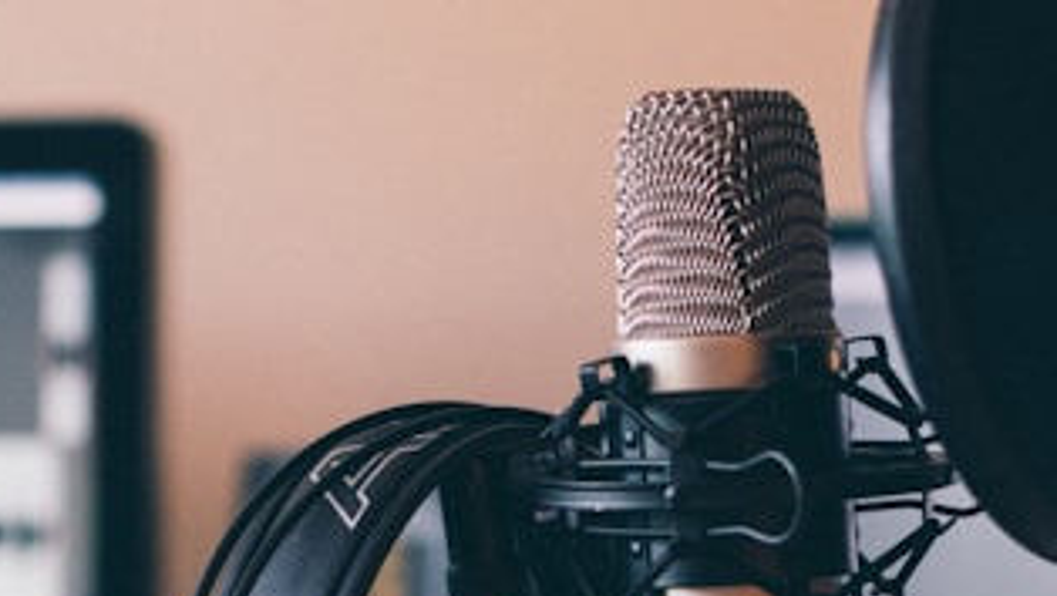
The camera sees the microphone grille at (722, 217) at a depth of 75 centimetres.
The vector from the condenser microphone at (735, 516) to the microphone grille at (722, 217) has a length of 7 centimetres.
The condenser microphone at (735, 516) has a depth from the camera of 73 centimetres.
From the viewpoint of this photo, point (1048, 139) is 70 centimetres away.
